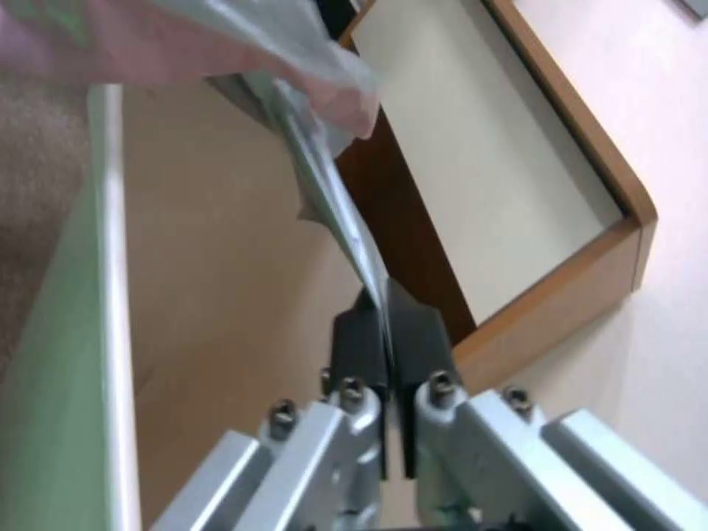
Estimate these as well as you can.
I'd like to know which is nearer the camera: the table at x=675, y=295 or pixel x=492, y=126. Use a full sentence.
In the comparison between the table at x=675, y=295 and pixel x=492, y=126, the closer to the camera is pixel x=492, y=126.
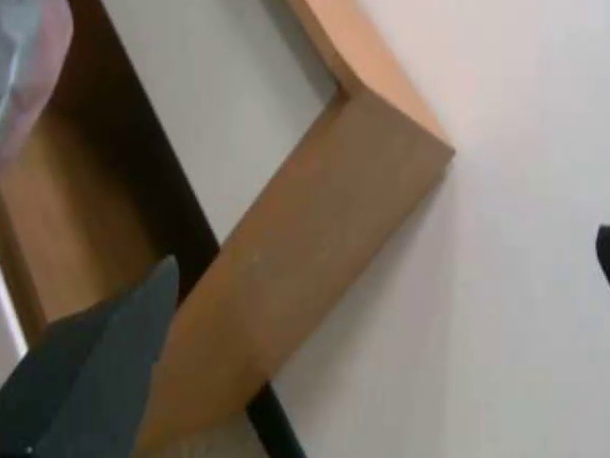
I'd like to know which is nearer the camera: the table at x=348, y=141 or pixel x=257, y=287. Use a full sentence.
In the comparison between the table at x=348, y=141 and pixel x=257, y=287, the closer to the camera is the table at x=348, y=141.
